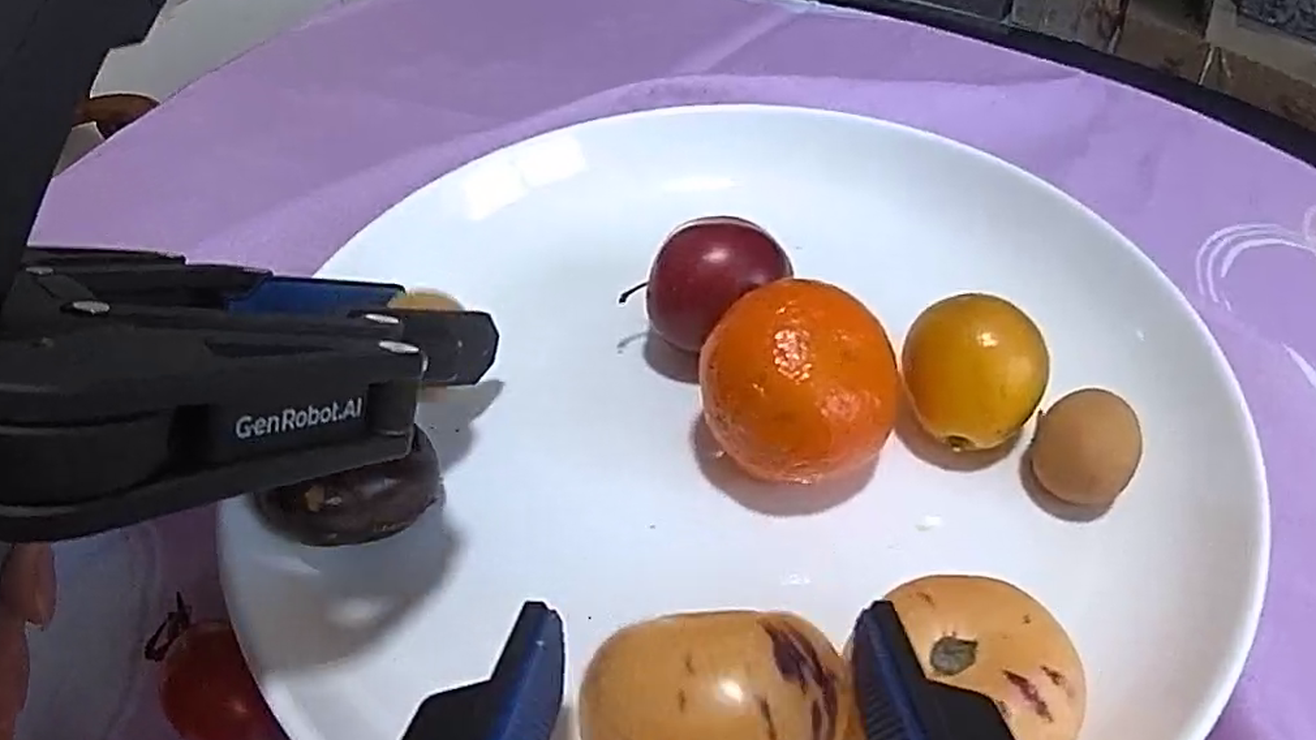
**In the real world, how wide is the orange at pixel (800, 371)?**
1.7 inches

**I'd like to know the distance between the orange at pixel (800, 371) and the white oval plate at pixel (590, 494).**
2.4 inches

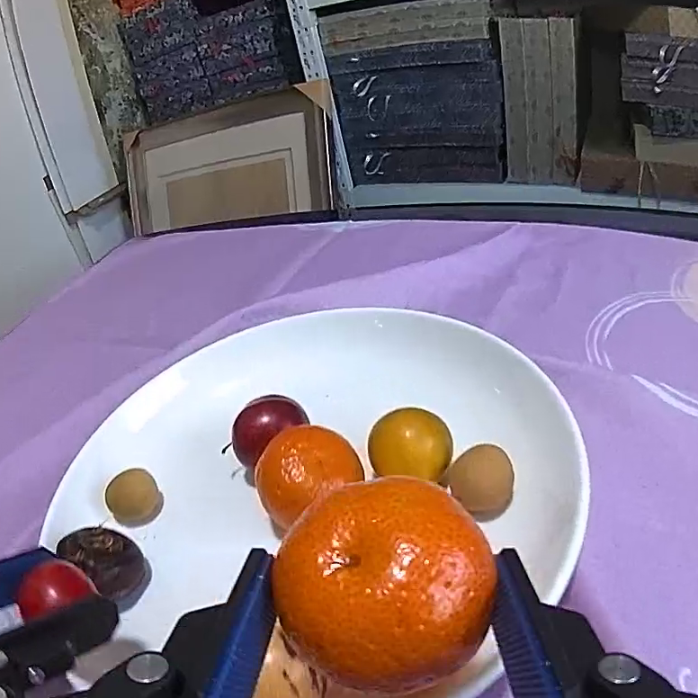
**In the real world, how wide is the orange fruit at pixel (381, 583)?**
1.8 inches

**I'd like to know the distance between the orange fruit at pixel (381, 583) and the plate at pixel (352, 364).**
9.2 inches

